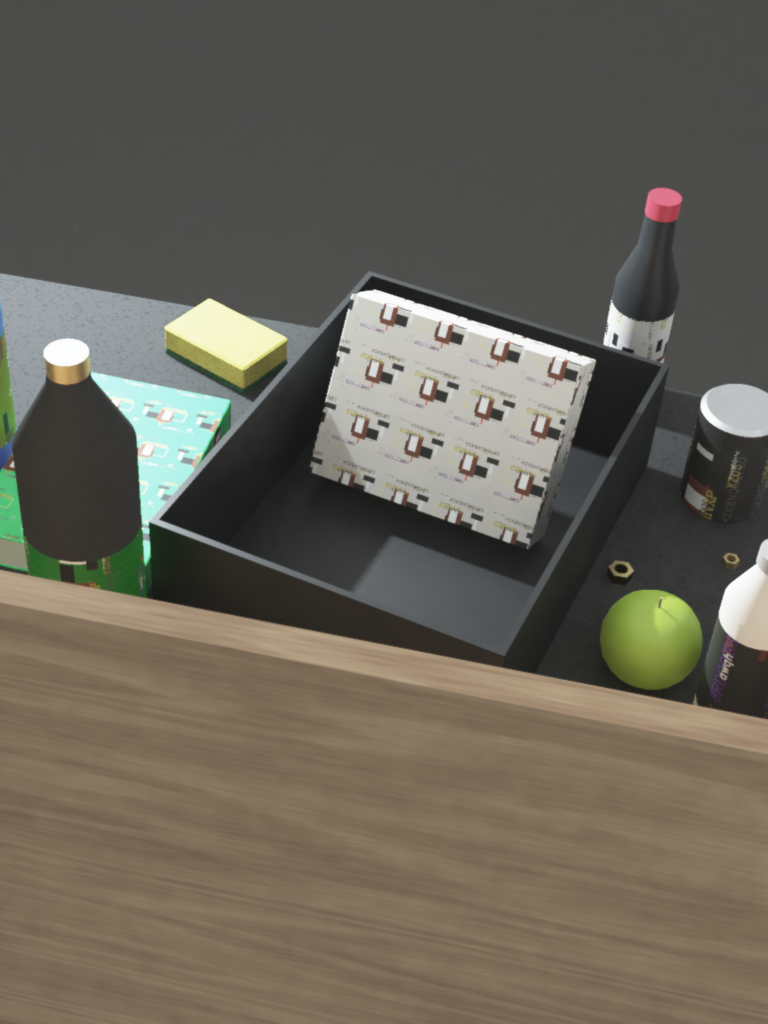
Q1. How far does the box seen at (450, 416) lie from the point of view of this shot?
A. 1.4m B. 0.8m
A1. A. 1.4m

Q2. distance camera the nut seen at (622, 569)
A. 1.4m B. 2.9m
A2. A. 1.4m

Q3. How far is the sponge seen at (226, 346) to point (344, 598)? A rough figure will do.
A3. 0.4m

